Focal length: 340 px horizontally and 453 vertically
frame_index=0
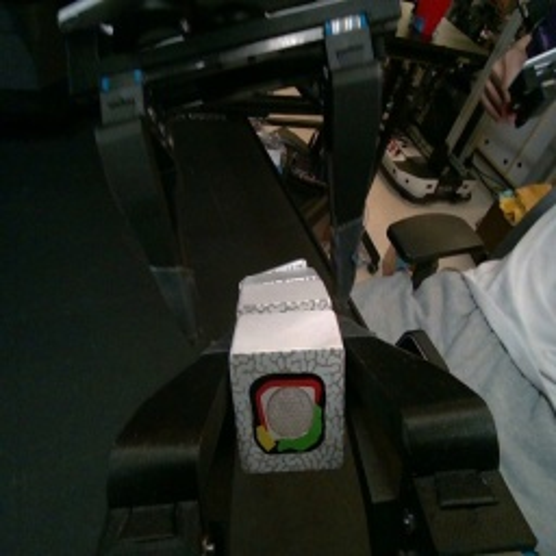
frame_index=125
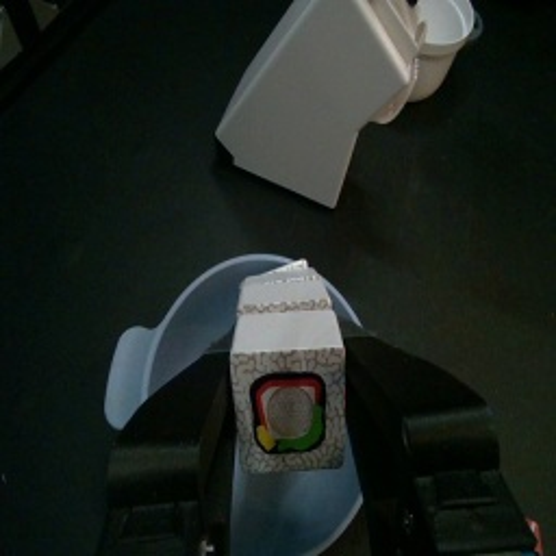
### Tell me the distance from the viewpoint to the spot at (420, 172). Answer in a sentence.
In this image, the depth of the spot at (420, 172) is roughly 327 millimetres.

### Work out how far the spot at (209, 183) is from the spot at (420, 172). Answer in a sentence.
The 3D distance between the spot at (209, 183) and the spot at (420, 172) comes to 200 millimetres.

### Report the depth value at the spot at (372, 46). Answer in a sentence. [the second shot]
The picture puts the spot at (372, 46) at a depth of 213 millimetres.

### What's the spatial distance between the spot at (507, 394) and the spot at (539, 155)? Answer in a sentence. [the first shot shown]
distance from the spot at (507, 394) to the spot at (539, 155) is roughly 2136 millimetres

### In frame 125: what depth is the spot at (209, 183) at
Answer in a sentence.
The z-distance from the camera to the spot at (209, 183) is 295 millimetres.

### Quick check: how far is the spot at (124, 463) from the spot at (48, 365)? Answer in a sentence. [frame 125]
The spot at (124, 463) and the spot at (48, 365) are 197 millimetres apart.

